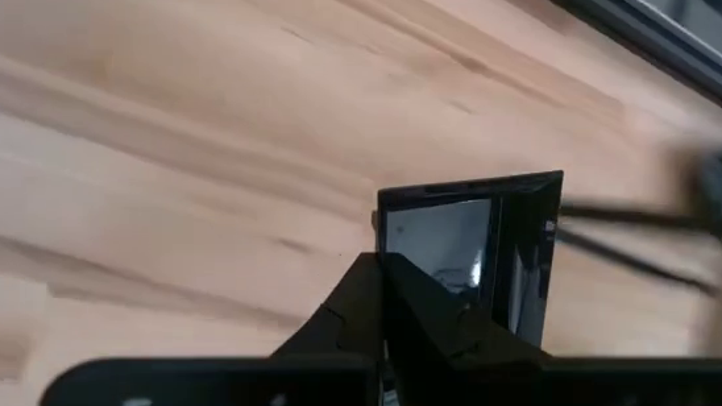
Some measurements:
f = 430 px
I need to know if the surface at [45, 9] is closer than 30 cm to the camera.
yes
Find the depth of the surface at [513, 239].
Estimated at 12 cm.
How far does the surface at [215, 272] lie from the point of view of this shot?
Depth: 22 cm.
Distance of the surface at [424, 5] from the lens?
Depth: 25 cm.
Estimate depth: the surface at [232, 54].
21 cm.
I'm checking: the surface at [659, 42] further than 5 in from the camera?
yes
